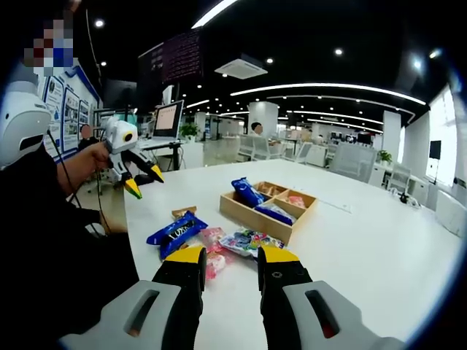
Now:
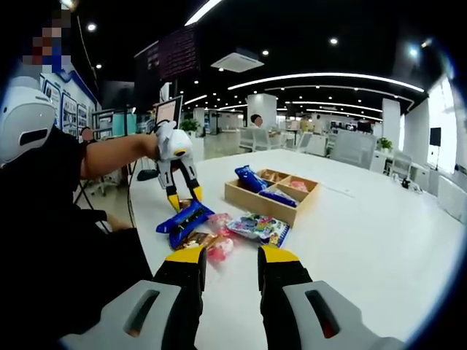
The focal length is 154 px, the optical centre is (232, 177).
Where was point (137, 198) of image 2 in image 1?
[131, 204]
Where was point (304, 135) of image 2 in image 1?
[304, 145]
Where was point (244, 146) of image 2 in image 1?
[243, 153]
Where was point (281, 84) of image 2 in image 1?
[283, 93]
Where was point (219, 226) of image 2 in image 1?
[211, 241]
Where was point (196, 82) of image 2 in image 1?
[199, 86]
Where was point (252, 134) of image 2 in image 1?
[252, 142]
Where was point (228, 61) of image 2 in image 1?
[232, 67]
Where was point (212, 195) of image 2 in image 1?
[207, 207]
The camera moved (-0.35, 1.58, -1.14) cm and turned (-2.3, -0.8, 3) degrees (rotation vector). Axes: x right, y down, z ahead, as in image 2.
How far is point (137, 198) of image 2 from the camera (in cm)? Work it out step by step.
Same point in image 1: (131, 204)
Lens distortion: too large to triangulate
Estimated depth ≈ 40.3 cm
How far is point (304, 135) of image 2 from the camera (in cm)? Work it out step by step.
Same point in image 1: (304, 145)
Lens distortion: too large to triangulate
Estimated depth ≈ 226.6 cm
